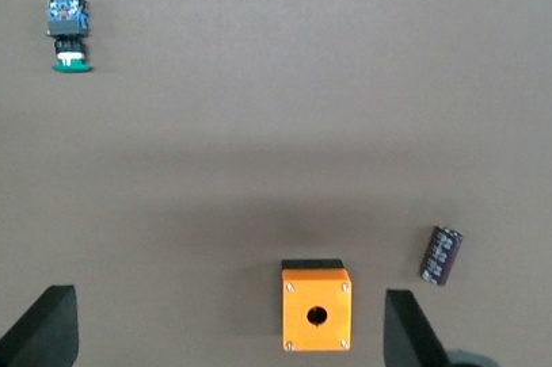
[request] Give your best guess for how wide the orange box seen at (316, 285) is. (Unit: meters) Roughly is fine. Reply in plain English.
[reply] To fit around the orange box seen at (316, 285), the fingers should spread 0.07 meters.
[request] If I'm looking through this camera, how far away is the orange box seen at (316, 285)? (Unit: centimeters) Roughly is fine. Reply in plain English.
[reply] The camera is separated from the orange box seen at (316, 285) by 55 centimeters.
